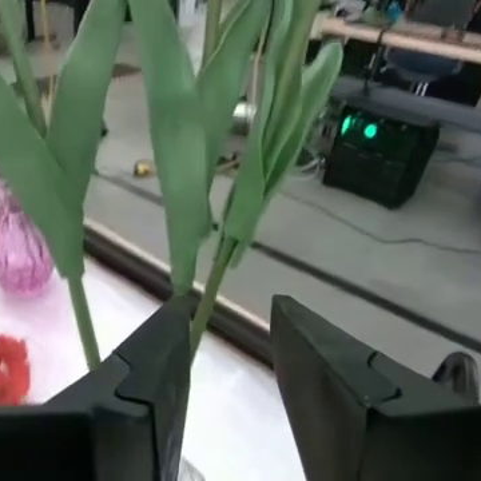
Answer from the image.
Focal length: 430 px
the purple vase seen at (x=16, y=255) along-axis offset from the fingertips ... 23.4 cm
left or right from the jaws to the purple vase seen at (x=16, y=255) ... left
